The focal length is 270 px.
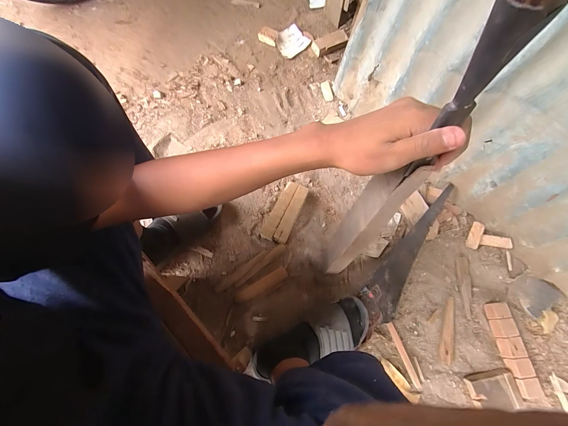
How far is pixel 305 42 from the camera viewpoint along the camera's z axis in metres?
0.91

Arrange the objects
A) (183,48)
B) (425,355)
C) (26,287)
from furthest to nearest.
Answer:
(183,48), (425,355), (26,287)

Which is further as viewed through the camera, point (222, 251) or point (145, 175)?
point (222, 251)

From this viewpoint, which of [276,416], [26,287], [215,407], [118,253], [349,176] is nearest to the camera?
[276,416]

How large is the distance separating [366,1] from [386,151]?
553 mm

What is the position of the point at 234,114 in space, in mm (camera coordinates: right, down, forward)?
(-149, -299, 808)

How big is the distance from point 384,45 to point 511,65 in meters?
0.25

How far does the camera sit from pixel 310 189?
724mm

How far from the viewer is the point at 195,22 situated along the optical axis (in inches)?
38.20

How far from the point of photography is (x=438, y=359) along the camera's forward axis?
603 mm

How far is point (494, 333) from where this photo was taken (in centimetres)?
61.5

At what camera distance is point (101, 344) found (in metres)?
0.33

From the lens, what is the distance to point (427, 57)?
0.56 metres

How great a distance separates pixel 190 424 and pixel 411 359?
1.764 ft

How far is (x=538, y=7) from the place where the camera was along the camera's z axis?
124 mm

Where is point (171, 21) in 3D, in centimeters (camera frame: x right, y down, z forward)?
(-40.4, -68.7, 95.7)

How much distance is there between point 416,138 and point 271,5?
40.78 inches

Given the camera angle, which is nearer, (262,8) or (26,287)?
(26,287)

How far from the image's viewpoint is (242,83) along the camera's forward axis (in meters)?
0.84

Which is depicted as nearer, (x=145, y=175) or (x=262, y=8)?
(x=145, y=175)

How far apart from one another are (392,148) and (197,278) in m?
0.53

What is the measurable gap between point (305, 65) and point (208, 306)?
796 millimetres

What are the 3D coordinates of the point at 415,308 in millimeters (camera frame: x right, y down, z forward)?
(319, 233, 649)
